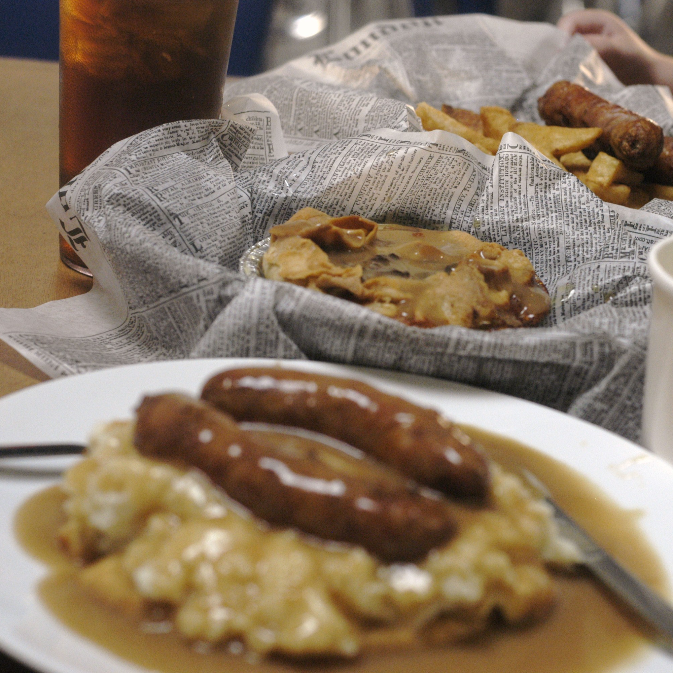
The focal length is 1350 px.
### Check whether the width of the browned sausage link near (295, 480) is under 0.01 meters.
no

### Longest visible extent of the browned sausage link near (295, 480)? Reply in plain English.
Looks like 0.094 meters.

### What's the span of the mashed potato along its longest direction? Reply in plain English.
0.138 meters, roughly.

### What's the depth of the browned sausage link near (295, 480) in this frame? Reply in plain English.
It's 0.375 meters away.

